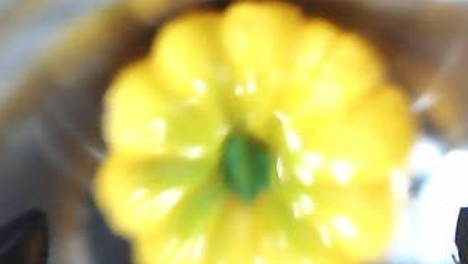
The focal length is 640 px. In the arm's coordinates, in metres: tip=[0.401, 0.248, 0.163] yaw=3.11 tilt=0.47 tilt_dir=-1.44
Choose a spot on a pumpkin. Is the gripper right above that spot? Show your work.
Pumpkin: pixel (253, 155)
Where the gripper would land: (261, 217)
Offset right in the picture ≈ -0.001 m
Offset up in the picture ≈ 0.014 m
Picture right, in the arm's axes = (cos(yaw), sin(yaw)) = (cos(3.11), sin(3.11)) = (-1.000, 0.032)
Picture up, in the arm's axes = (-sin(yaw), cos(yaw)) = (-0.032, -1.000)
Move = offset right × picture right + offset up × picture up = -0.001 × (-1.000, 0.032) + 0.014 × (-0.032, -1.000) = (0.001, -0.014) m
Goal = tip + move = (0.401, 0.248) + (0.001, -0.014) = (0.402, 0.234) m
Length of the move = √(0.001² + (-0.014)²) = 0.014 m
Lined up (within 0.02 m)? 0.014 < 0.02, so yes
